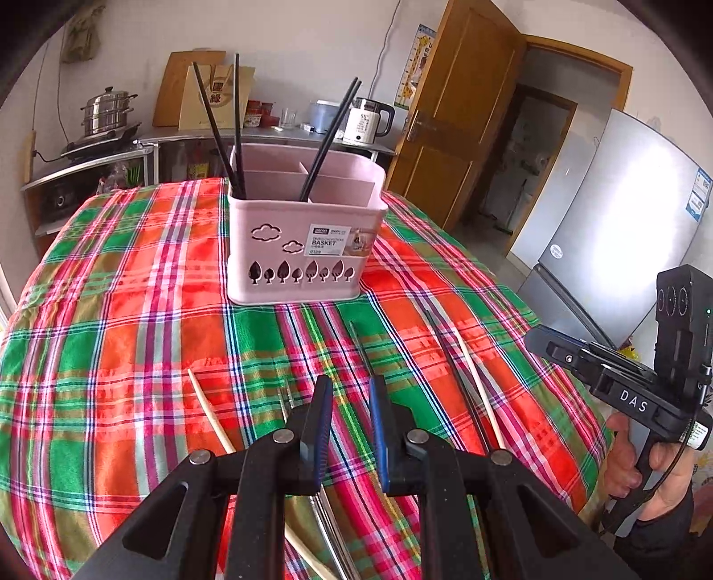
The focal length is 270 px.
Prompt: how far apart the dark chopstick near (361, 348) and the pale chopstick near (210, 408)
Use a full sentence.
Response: The distance of the dark chopstick near (361, 348) from the pale chopstick near (210, 408) is about 14.6 cm.

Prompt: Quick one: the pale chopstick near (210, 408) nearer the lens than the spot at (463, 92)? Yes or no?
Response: yes

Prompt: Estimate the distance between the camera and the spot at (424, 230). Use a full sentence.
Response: The camera sees the spot at (424, 230) at a depth of 52.8 cm.

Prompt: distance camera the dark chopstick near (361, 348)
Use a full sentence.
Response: Along the camera's viewing axis, the dark chopstick near (361, 348) is 25.8 cm out.

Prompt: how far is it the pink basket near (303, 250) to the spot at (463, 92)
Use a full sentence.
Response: Going straight from the pink basket near (303, 250) to the spot at (463, 92) covers 157.6 cm.

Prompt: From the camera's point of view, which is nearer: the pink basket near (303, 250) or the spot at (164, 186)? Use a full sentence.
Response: Measured from the camera, the closer of the pink basket near (303, 250) and the spot at (164, 186) is the pink basket near (303, 250).

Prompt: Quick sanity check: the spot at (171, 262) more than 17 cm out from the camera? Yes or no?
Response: yes

